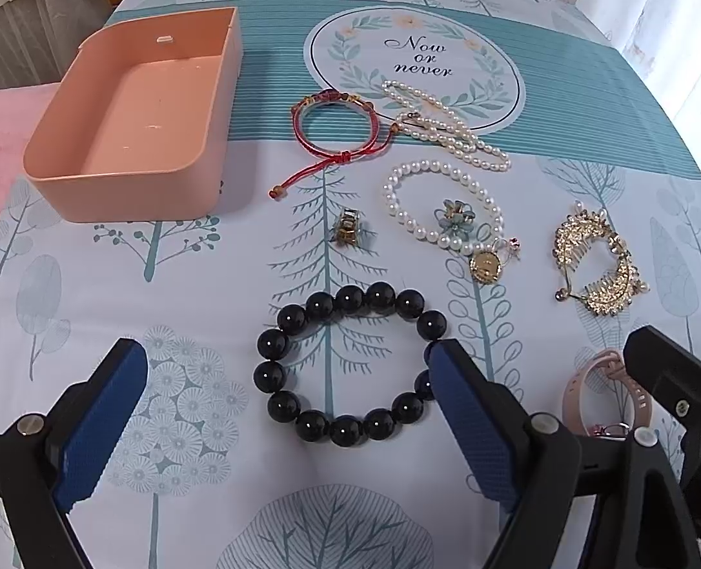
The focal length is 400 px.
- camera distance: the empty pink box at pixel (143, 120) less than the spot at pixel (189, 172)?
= No
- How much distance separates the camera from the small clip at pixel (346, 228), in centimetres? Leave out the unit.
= 21.6
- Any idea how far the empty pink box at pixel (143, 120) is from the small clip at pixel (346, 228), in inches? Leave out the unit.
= 7.1
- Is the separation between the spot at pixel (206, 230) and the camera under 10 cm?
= No
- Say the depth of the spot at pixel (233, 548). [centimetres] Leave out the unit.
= 15.2
